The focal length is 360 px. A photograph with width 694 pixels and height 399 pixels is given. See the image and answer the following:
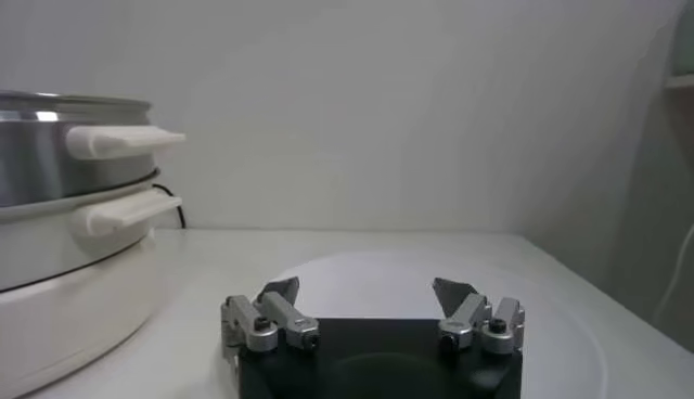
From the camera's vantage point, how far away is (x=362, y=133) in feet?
2.08

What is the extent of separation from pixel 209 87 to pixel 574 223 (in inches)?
28.42

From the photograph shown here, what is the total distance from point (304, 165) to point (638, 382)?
0.52 meters

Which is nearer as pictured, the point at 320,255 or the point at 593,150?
the point at 320,255

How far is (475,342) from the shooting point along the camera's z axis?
0.15 m

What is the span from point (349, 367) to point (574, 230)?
71.3 centimetres

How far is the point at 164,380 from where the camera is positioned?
0.28 metres

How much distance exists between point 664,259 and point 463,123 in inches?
20.18

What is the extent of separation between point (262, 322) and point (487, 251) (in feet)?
1.72

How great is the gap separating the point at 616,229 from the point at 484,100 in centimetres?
37.7

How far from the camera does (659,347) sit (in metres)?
0.35

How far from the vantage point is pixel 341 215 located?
0.67m

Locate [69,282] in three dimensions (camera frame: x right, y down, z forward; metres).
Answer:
(-0.216, 0.060, 0.273)

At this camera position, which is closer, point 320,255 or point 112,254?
point 112,254

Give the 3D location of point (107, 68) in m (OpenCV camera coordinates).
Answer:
(-0.419, -0.232, 0.614)

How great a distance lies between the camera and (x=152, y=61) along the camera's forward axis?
1.999 feet

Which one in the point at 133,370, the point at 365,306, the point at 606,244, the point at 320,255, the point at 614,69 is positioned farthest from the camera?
the point at 606,244

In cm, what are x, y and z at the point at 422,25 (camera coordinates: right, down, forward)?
(11.8, -29.4, 59.1)

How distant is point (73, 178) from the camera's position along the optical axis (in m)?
0.27

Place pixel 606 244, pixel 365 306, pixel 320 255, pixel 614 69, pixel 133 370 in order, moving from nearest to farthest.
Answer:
1. pixel 133 370
2. pixel 365 306
3. pixel 320 255
4. pixel 614 69
5. pixel 606 244

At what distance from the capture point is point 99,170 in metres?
0.28

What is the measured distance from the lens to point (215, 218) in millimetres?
663

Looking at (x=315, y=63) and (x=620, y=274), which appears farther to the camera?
(x=620, y=274)
